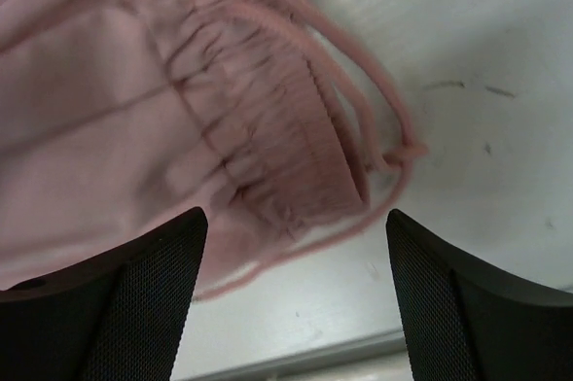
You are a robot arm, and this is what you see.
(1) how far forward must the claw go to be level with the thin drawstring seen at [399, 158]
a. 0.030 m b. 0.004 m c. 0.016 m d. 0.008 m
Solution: a
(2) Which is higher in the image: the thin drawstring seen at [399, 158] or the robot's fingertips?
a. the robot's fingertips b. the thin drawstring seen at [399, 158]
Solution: b
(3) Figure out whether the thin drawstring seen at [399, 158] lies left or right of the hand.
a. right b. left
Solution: a
